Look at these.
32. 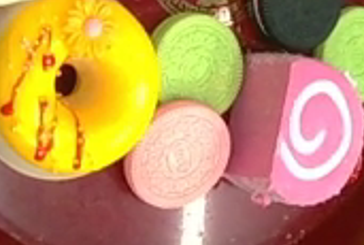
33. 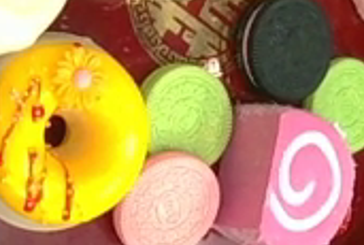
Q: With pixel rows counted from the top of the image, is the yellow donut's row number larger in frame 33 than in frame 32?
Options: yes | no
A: yes
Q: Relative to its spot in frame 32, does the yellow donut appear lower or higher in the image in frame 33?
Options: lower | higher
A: lower
